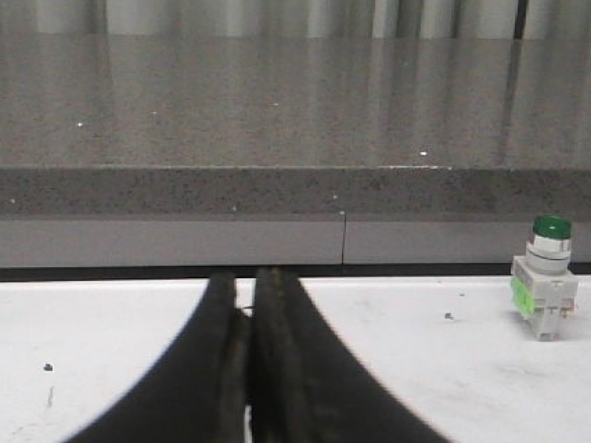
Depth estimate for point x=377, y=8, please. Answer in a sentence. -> The distance between the lens and point x=377, y=8 is 43 inches.
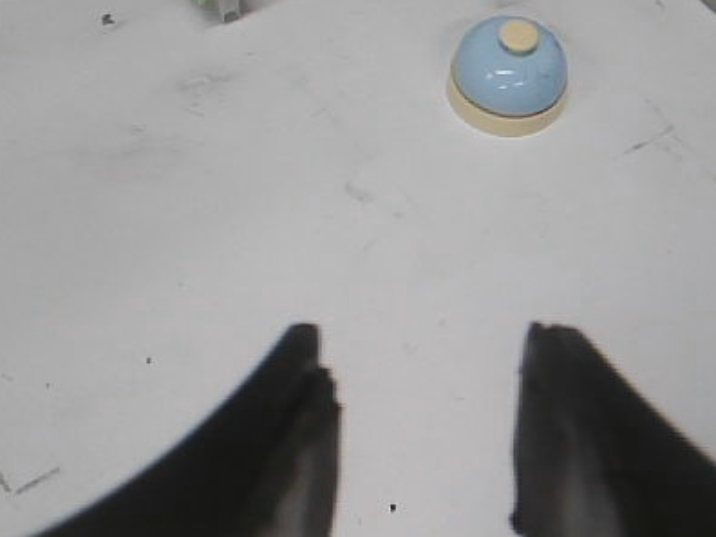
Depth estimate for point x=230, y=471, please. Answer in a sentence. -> The distance between the lens and point x=230, y=471 is 3 inches.
